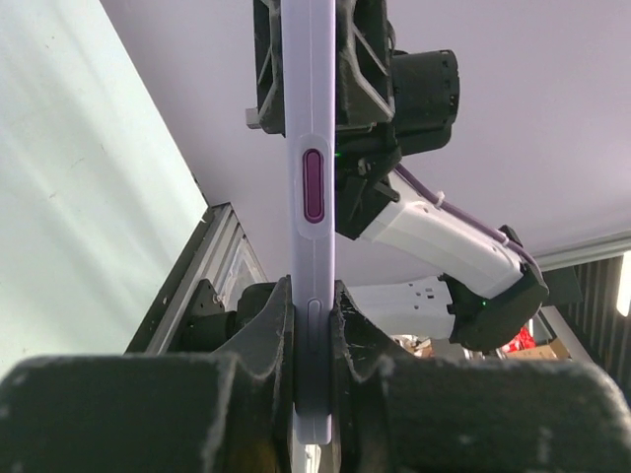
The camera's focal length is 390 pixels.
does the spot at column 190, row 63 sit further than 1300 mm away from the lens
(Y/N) N.
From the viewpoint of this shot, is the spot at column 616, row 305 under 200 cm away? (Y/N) N.
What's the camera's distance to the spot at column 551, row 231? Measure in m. 0.784
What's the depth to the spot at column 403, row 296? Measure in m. 0.454
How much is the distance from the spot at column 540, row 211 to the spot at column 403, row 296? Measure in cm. 47.1
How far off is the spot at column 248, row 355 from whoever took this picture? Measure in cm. 7.7
